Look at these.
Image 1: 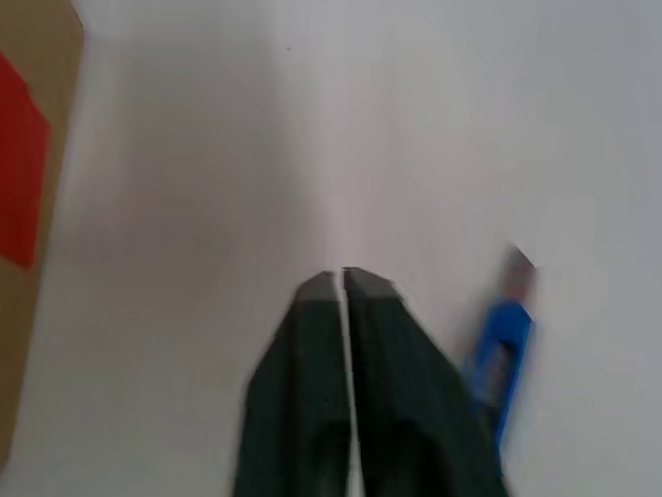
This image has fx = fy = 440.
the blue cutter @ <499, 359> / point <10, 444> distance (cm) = 13.8
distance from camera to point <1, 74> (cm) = 10.9
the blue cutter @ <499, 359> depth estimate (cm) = 12.7
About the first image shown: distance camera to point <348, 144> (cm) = 15.4
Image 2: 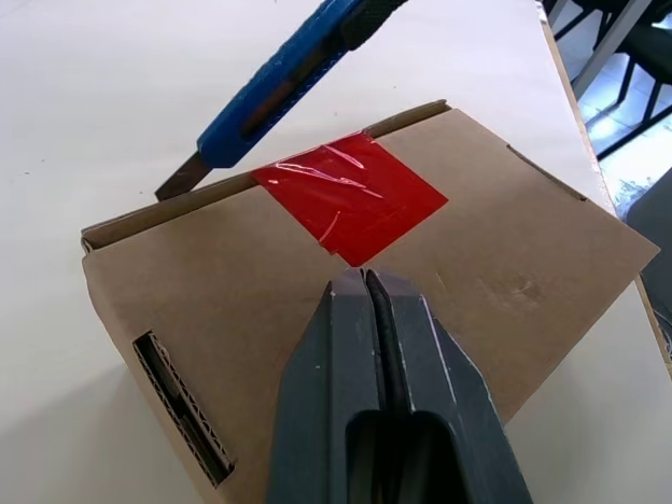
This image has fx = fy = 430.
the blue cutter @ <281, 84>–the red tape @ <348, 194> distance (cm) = 3.9
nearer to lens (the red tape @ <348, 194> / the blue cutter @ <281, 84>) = blue cutter
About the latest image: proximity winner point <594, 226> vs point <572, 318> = point <572, 318>
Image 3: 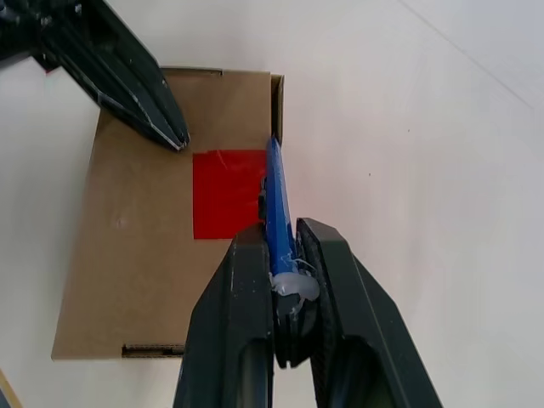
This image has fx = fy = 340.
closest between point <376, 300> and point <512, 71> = point <376, 300>
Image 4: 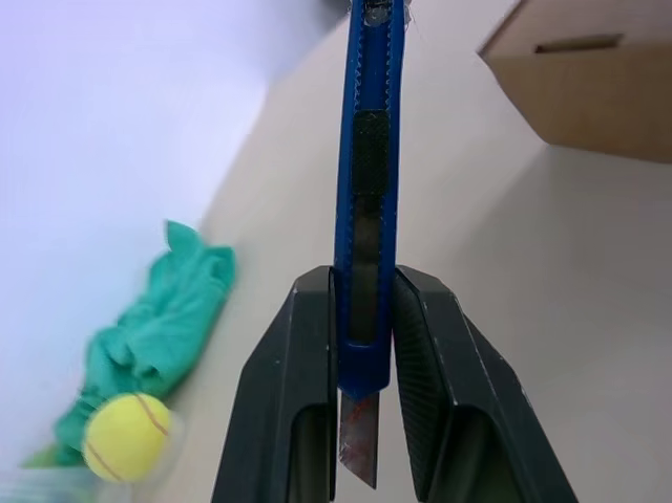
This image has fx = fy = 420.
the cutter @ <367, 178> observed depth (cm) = 8.9
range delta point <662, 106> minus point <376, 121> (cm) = 5.1
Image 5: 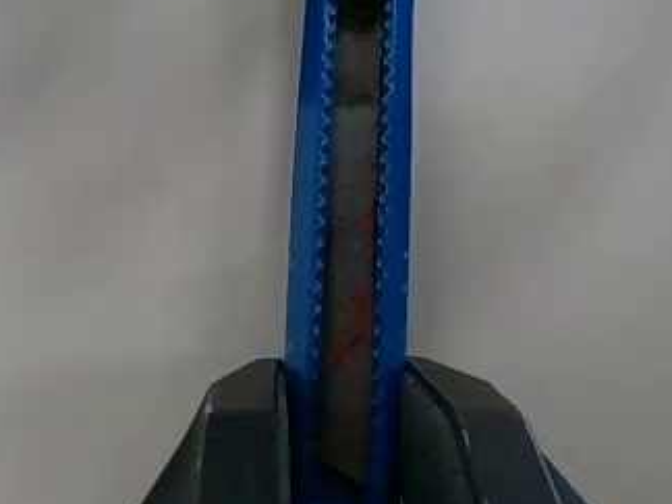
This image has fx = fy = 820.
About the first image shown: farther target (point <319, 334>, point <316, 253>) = point <316, 253>
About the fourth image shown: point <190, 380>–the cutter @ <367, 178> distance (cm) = 37.4
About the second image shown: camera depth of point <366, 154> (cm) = 15.2
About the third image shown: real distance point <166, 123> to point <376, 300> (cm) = 12.0
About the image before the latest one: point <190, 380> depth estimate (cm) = 40.2
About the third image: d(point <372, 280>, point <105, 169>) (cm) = 12.8
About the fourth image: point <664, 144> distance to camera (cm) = 15.6
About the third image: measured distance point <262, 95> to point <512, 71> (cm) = 23.8
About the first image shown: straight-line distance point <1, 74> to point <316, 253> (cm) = 9.8
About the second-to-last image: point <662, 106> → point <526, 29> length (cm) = 6.8
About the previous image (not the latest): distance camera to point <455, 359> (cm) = 6.3
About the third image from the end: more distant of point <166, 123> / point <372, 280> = point <166, 123>
